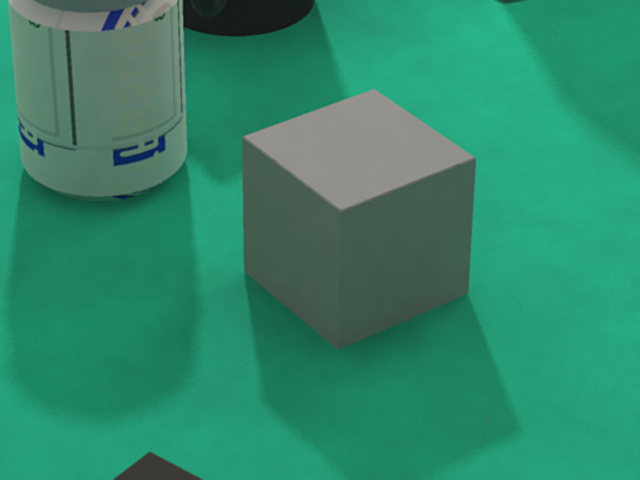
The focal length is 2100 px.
Q1. What depth does the camera see the cube at (357, 216) at in cm? Digits only.
A1. 67.9

Q2. Could you estimate how far the surface at (573, 64) is from the camera in cm? Digits only.
A2. 86.8

Q3. Find the distance between the surface at (311, 261) and the camera. I need it in cm. Digits only.
A3. 70.0

Q4. Distance from the surface at (311, 261) to the cube at (357, 216) in cm? Digits only.
A4. 2.9

Q5. If I'm looking through this camera, how far away is the surface at (380, 274) in cm? Digits only.
A5. 69.9

Q6. the camera and the surface at (310, 115) less than 60 centimetres apart?
A6. no

Q7. Does the surface at (332, 218) appear closer to the camera than the surface at (183, 133) in this picture?
A7. yes

